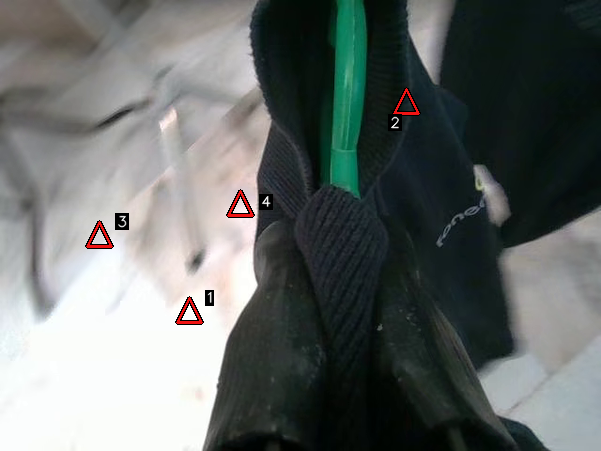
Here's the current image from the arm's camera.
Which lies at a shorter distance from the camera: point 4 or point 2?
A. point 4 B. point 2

B

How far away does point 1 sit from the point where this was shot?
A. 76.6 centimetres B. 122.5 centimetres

A

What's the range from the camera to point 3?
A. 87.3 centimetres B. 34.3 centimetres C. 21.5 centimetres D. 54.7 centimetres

A

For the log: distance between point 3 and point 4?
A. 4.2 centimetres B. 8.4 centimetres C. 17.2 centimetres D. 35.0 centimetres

D

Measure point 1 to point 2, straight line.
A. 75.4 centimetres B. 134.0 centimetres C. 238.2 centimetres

A

